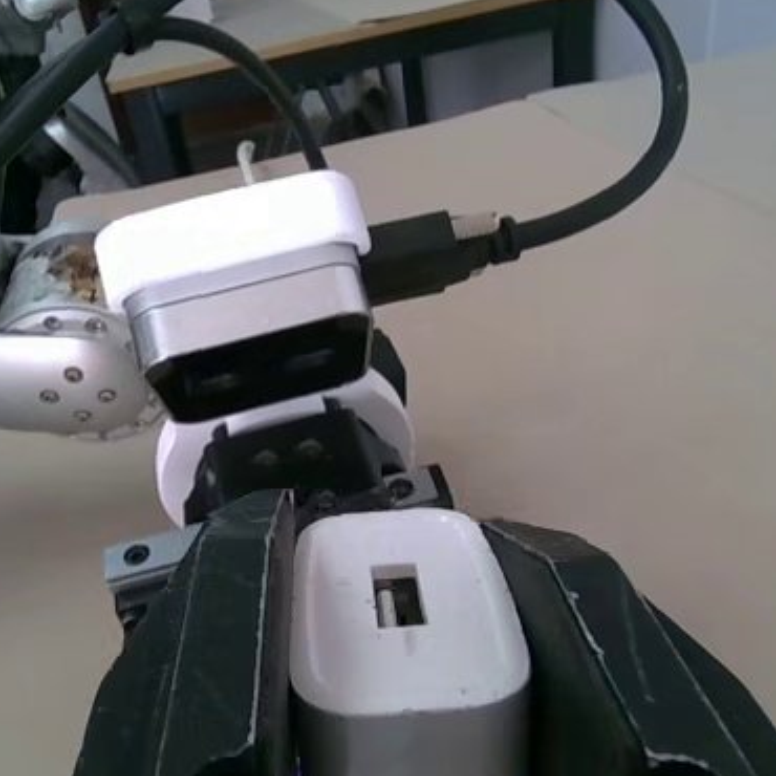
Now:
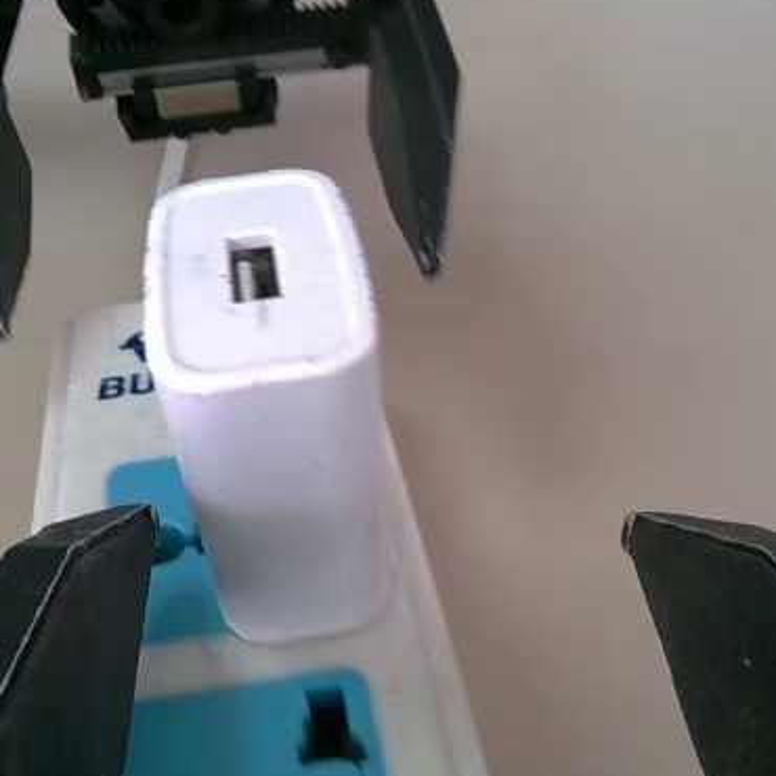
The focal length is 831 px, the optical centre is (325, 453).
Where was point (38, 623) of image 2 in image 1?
on the gripper
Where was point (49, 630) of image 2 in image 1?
on the gripper
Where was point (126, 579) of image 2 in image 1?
on the gripper
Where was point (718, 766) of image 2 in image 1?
on the gripper
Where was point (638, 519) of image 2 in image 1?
on the gripper
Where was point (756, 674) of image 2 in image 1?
on the gripper
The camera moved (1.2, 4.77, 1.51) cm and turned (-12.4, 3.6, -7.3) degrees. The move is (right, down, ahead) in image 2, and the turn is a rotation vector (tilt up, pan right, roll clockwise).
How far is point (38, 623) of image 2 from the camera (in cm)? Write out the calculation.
Match in image 1: it moves with the camera, so can't triangulate
Depth ≈ 6.8 cm
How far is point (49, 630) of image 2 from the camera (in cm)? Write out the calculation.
Match in image 1: it moves with the camera, so can't triangulate
Depth ≈ 6.8 cm
